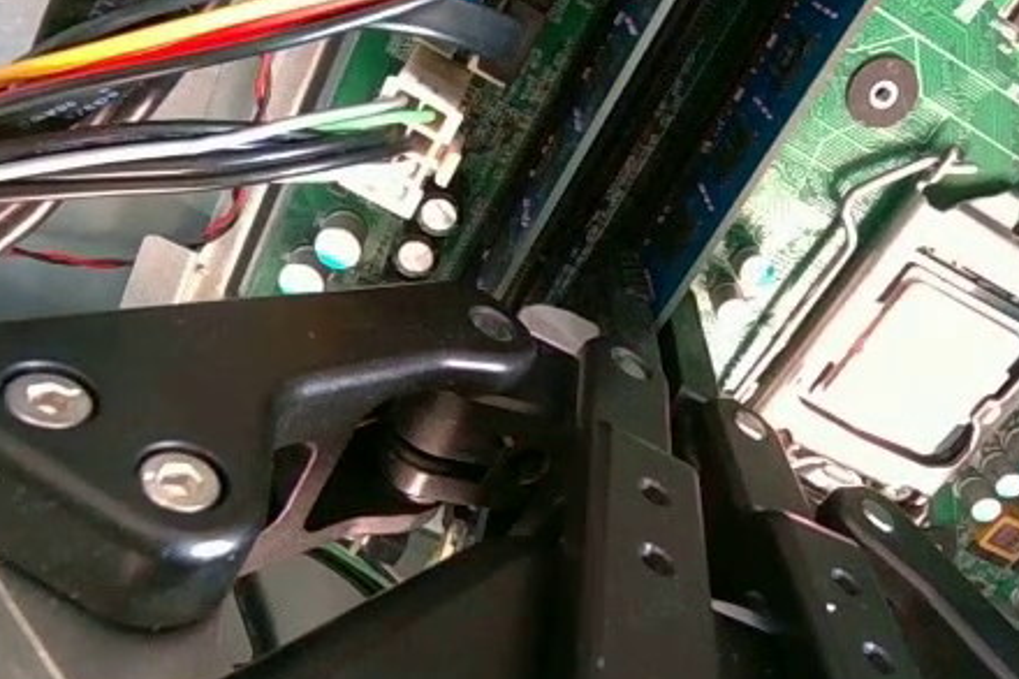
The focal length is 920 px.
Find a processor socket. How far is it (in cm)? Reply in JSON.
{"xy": [950, 316], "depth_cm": 16.9}
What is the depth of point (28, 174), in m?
0.102
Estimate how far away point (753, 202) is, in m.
0.162
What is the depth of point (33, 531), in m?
0.068
